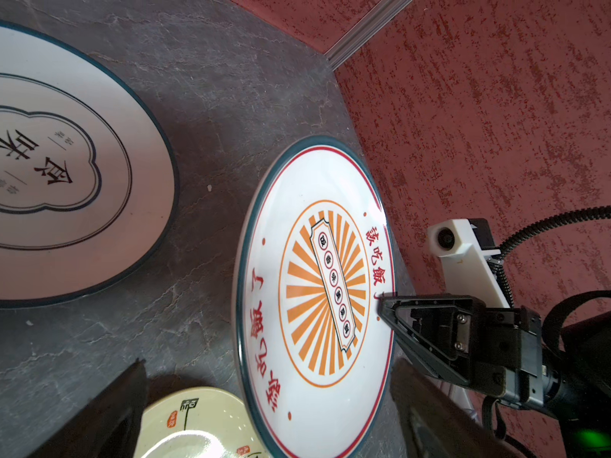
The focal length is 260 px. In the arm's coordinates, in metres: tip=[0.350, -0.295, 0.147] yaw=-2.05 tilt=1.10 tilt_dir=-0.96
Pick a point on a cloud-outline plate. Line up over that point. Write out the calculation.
Cloud-outline plate: pixel (24, 158)
Spot straight below the gripper: (253, 375)
Error right in the picture ≈ -0.099 m
Error up in the picture ≈ 0.120 m
Picture right, in the arm's axes = (cos(yaw), sin(yaw)) = (cos(-2.05), sin(-2.05)) = (-0.461, -0.887)
Picture up, in the arm's axes = (-sin(yaw), cos(yaw)) = (0.887, -0.461)
Move = error right × picture right + error up × picture up = -0.099 × (-0.461, -0.887) + 0.120 × (0.887, -0.461) = (0.152, 0.032) m
New position = tip + move = (0.350, -0.295) + (0.152, 0.032) = (0.502, -0.263) m
Distance to move = √(0.152² + 0.032²) = 0.155 m
Lined up before the move (within 0.02 m)? 0.155 ≥ 0.02, so no
